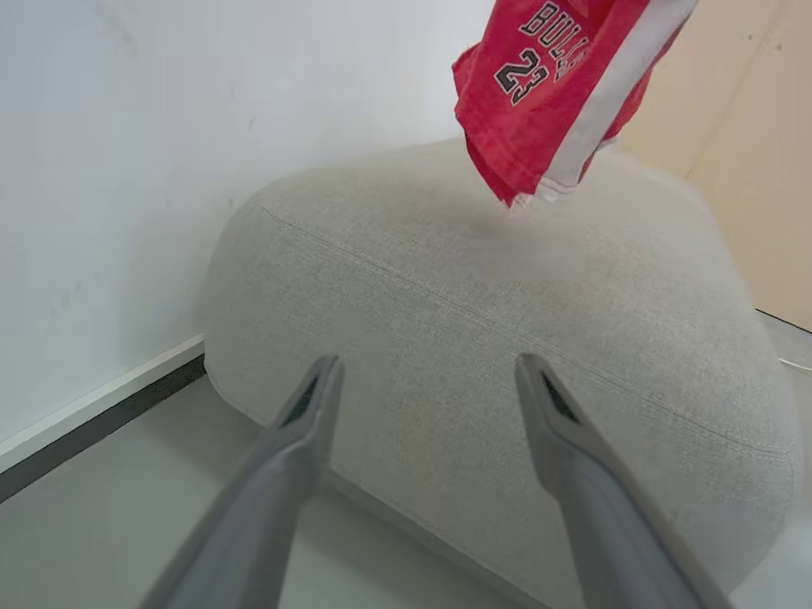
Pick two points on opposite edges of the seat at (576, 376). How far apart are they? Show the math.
True span ≈ 51.4 cm
Edges: (260, 190), (794, 505)
Span in pixels = √((794 - 260)² + (505 - 190)²) = 620 px
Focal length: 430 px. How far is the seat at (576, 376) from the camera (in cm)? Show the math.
Depth = focal length · true span / span in pixels = 430 · 51.4 / 620 = 35.6 cm
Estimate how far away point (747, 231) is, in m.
1.367
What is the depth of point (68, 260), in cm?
38.6
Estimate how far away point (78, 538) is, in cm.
41.6
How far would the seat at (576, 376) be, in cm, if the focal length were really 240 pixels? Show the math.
Depth = focal length · true span / span in pixels = 240 · 51.4 / 620 = 19.9 cm
